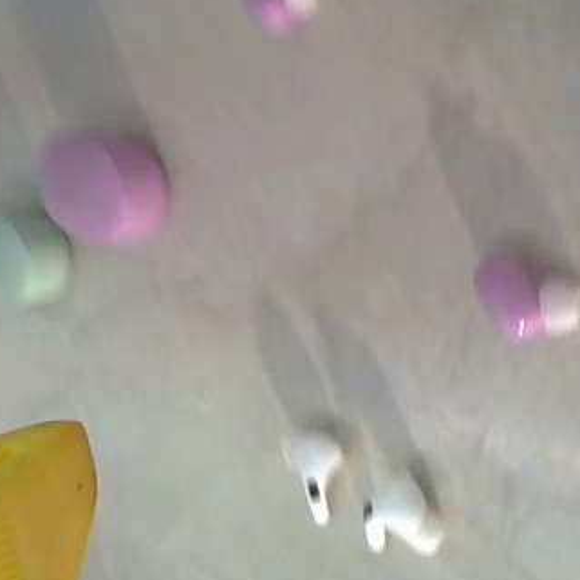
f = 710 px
| distance, fingertips to the white earbuds at [374, 506] (metres) | 0.14 |
